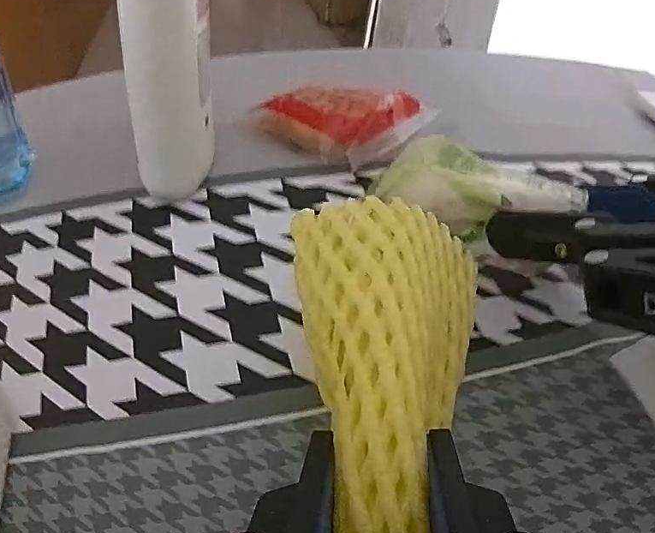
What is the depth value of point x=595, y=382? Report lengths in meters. Looks like 0.178 m.
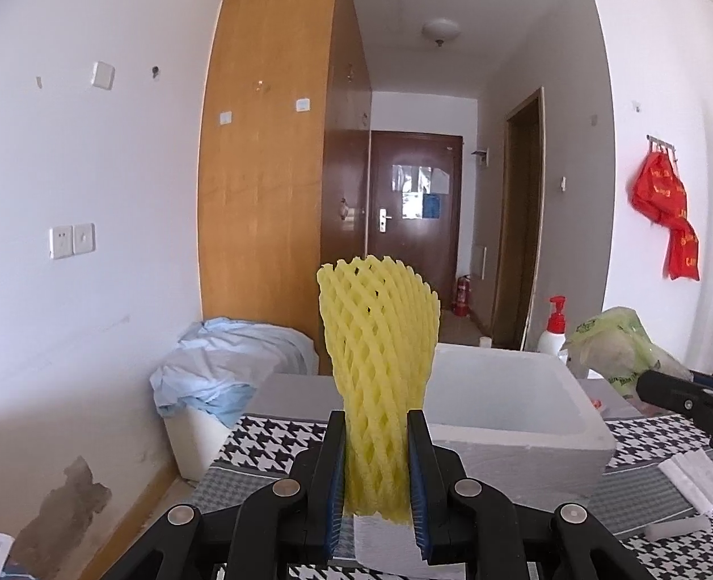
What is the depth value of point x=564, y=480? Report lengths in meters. Looks like 0.175 m.
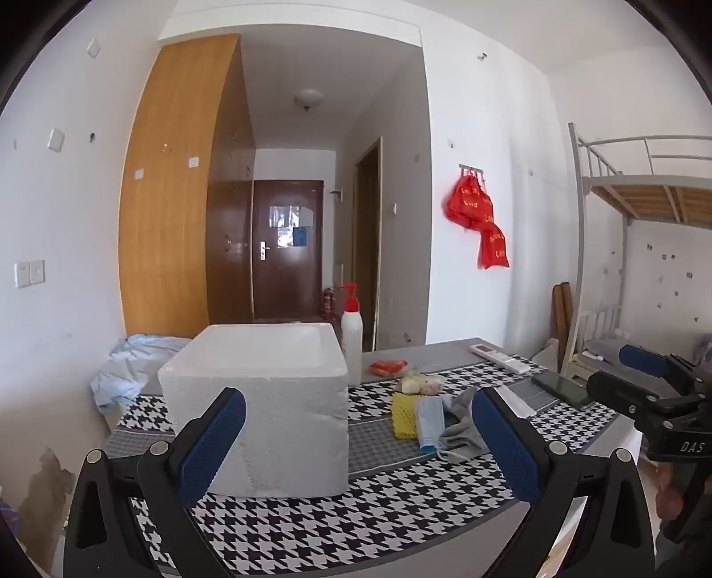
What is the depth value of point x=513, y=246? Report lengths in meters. Looks like 1.736 m.
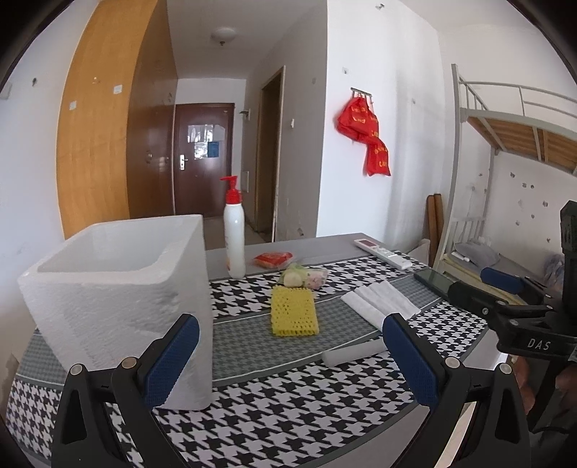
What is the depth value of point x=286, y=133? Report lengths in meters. Looks like 1.837 m.
